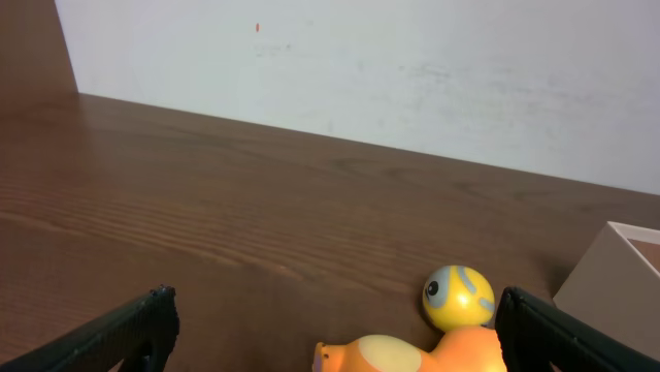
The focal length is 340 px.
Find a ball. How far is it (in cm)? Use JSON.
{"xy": [457, 293], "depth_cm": 26.4}
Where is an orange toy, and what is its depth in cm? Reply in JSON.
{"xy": [468, 351], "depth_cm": 21.3}
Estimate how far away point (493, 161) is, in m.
0.604
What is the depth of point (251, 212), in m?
0.404
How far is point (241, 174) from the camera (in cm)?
47.7
